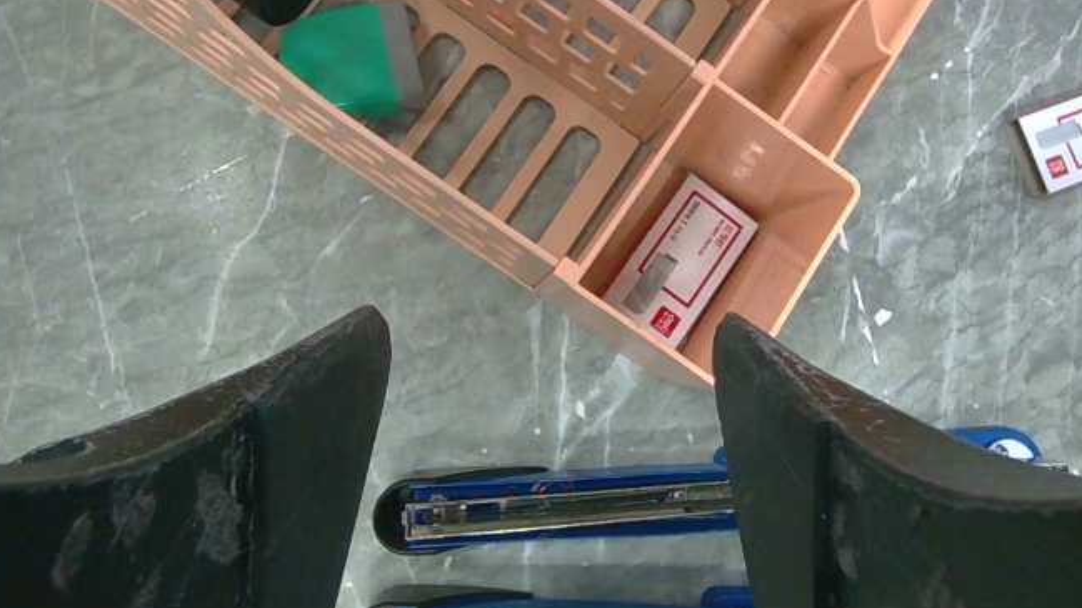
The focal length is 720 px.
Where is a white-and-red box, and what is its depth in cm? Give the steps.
Pixel: (696, 242)
Edge pixels: (645, 235), (717, 286)
Span in the image = sqrt((717 - 645)**2 + (286 - 235)**2) = 88 px
Physical span ~ 3.7 cm
Distance = focal length * physical span / span in the image = 720 * 3.7 / 88 = 30.3 cm
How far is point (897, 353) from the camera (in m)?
0.327
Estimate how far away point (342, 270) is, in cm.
29.6
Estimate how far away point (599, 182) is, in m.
0.314
